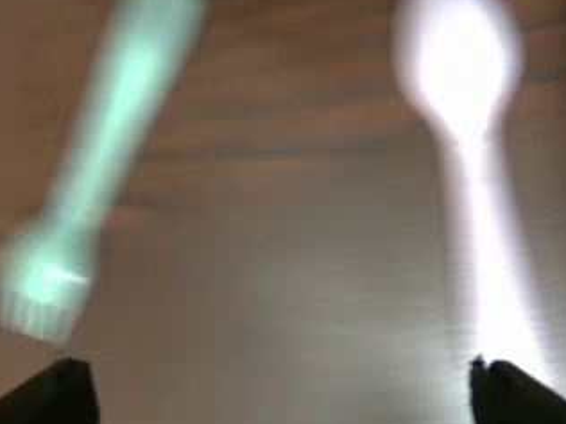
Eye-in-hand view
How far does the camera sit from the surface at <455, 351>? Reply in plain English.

I'd say 22.7 cm.

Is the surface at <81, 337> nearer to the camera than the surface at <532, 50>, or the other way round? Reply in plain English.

Going with the surface at <532, 50>.

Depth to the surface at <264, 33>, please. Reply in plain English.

Somewhere near 20.6 cm.

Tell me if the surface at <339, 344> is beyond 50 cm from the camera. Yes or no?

No

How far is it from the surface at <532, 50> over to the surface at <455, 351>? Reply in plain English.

Estimated: 11.5 cm.

